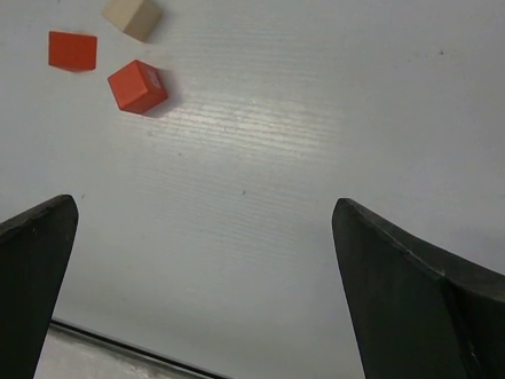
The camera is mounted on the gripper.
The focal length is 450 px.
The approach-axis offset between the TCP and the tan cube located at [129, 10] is 21.8 centimetres.
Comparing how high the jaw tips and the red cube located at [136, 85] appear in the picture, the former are lower.
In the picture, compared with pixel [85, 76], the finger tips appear lower.
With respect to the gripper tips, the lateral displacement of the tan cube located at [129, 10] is 6.4 centimetres left.
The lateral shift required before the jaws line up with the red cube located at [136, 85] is 5.7 centimetres left.
